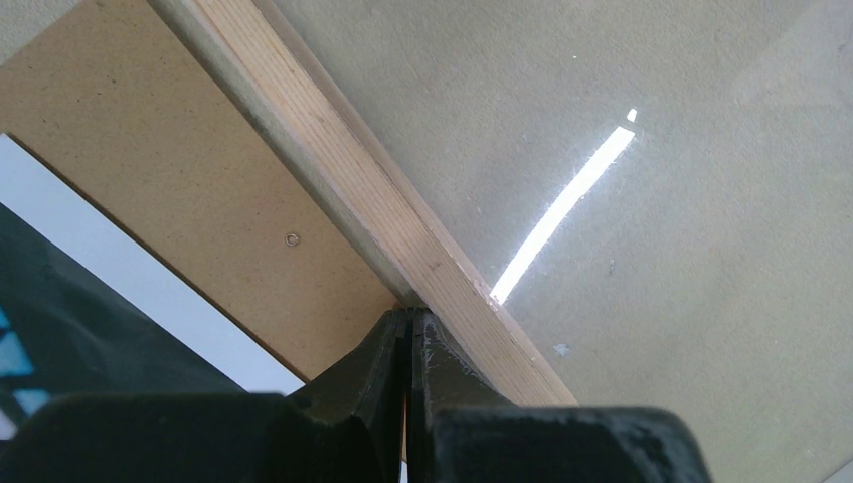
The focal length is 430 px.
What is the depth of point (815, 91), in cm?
16.0
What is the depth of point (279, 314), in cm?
14.5
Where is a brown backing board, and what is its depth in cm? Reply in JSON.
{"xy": [117, 110], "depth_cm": 12.7}
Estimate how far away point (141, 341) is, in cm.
14.1
